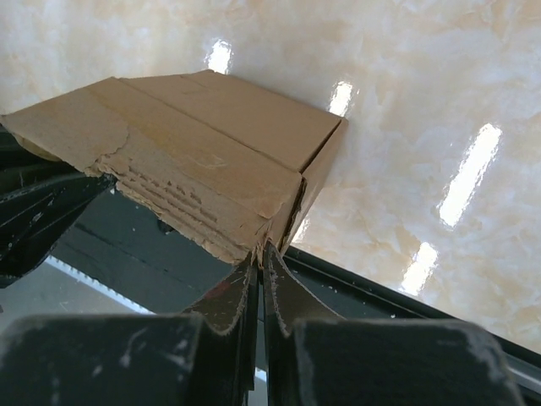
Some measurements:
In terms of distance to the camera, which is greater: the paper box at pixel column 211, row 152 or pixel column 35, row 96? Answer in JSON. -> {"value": "pixel column 35, row 96"}
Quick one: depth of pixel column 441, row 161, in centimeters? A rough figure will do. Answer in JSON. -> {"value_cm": 23}
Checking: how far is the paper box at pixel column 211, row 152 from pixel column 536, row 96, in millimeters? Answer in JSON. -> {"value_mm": 208}
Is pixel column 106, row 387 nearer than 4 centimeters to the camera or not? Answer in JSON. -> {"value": true}
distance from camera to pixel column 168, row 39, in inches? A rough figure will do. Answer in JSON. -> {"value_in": 11}
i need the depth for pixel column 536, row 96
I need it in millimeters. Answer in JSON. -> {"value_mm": 206}
